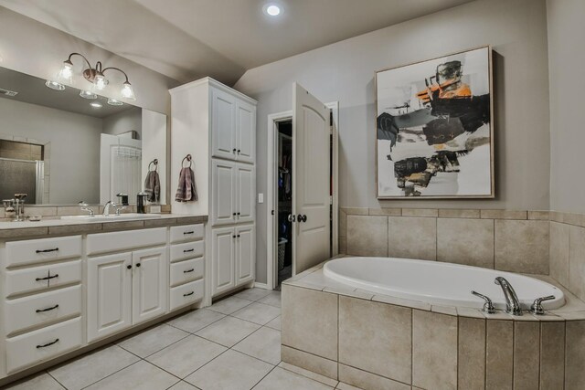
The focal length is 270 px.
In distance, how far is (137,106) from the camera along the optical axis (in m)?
2.77

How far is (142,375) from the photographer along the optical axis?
1645 millimetres

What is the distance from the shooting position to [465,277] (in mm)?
2018

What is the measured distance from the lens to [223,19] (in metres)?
2.41

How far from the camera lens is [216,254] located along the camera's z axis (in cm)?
280

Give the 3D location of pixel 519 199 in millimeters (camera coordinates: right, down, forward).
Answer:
(1700, 34, 2049)

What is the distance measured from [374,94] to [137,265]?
252cm

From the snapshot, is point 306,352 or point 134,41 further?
point 134,41

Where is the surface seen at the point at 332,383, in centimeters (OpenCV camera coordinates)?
(23, 109, 158)

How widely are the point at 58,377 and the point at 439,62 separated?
136 inches

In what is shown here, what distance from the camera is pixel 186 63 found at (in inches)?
117

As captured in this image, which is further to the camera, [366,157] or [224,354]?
[366,157]

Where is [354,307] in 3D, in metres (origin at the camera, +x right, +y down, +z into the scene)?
(0.35, 0.64, 1.56)

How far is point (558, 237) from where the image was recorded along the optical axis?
1824mm

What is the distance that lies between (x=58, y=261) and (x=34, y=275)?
0.13 meters

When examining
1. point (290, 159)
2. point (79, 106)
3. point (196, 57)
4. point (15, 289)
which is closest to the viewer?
point (15, 289)

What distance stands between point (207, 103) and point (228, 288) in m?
1.92

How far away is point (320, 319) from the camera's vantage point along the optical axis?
1.66 metres

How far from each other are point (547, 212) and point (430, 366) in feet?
4.90

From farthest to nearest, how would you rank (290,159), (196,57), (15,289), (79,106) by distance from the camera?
(290,159) > (196,57) > (79,106) > (15,289)

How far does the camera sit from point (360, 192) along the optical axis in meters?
2.66

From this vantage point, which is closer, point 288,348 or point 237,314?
point 288,348

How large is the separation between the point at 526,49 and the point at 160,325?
11.9ft
